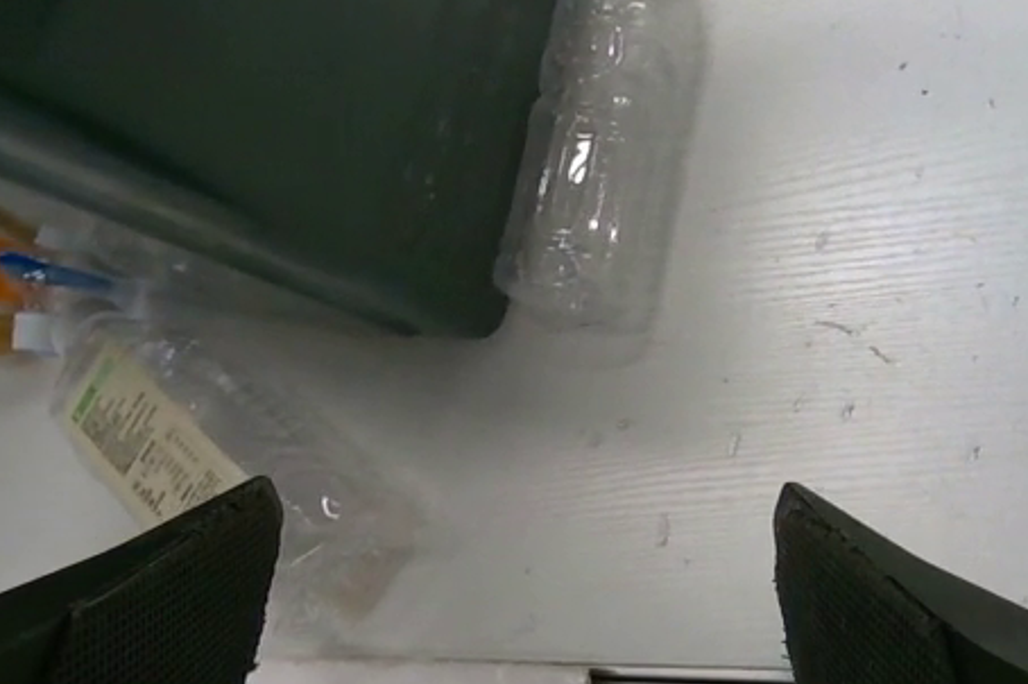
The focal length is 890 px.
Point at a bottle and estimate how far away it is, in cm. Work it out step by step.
Position in the image: (585, 250)
Opposite edges: (542, 78), (690, 112)
Size in the image = √((690 - 542)² + (112 - 78)²) = 152 px
Real size ≈ 6.9 cm
Distance = focal length × real size / size in the image = 890 × 6.9 / 152 = 40.4 cm
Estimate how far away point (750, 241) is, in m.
0.398
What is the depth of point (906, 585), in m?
0.098
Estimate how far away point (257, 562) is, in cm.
13.9
